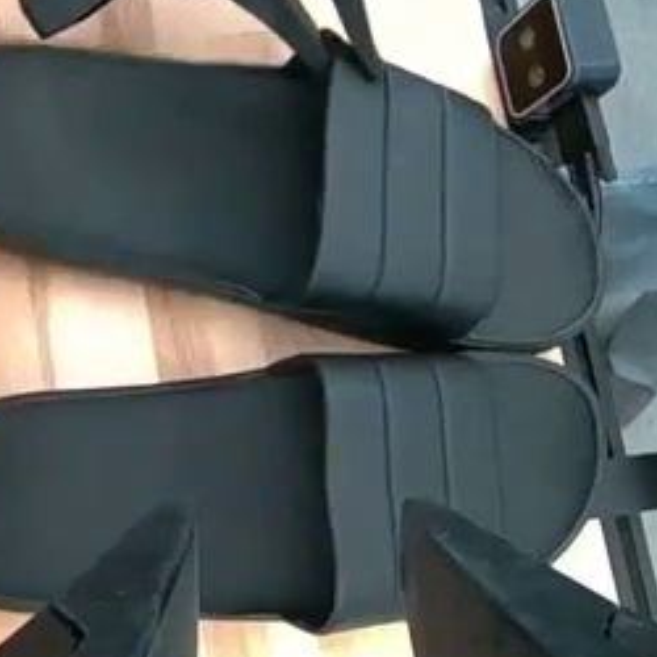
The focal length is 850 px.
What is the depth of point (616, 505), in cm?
36.7
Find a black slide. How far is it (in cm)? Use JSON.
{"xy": [287, 450], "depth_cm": 32.6}
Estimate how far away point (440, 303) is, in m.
0.324
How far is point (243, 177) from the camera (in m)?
0.347
